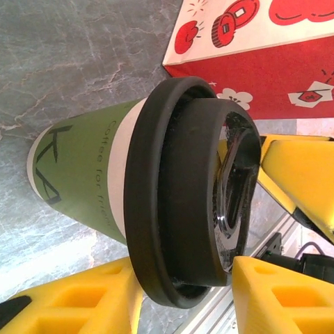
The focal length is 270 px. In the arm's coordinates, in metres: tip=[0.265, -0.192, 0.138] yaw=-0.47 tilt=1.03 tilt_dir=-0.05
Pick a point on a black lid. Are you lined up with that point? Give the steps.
Black lid: pixel (167, 195)
Going straight down, the gripper lands at: (187, 269)
Offset right in the picture ≈ -0.013 m
Offset up in the picture ≈ 0.028 m
Picture right, in the arm's axes = (cos(yaw), sin(yaw)) = (cos(-0.47), sin(-0.47)) = (0.892, -0.453)
Picture up, in the arm's axes = (-sin(yaw), cos(yaw)) = (0.453, 0.892)
Move = offset right × picture right + offset up × picture up = -0.013 × (0.892, -0.453) + 0.028 × (0.453, 0.892) = (0.001, 0.031) m
New position = tip + move = (0.265, -0.192) + (0.001, 0.031) = (0.266, -0.161) m
Length of the move = √(0.001² + 0.031²) = 0.031 m
Lined up (within 0.02 m)? 0.031 ≥ 0.02, so no
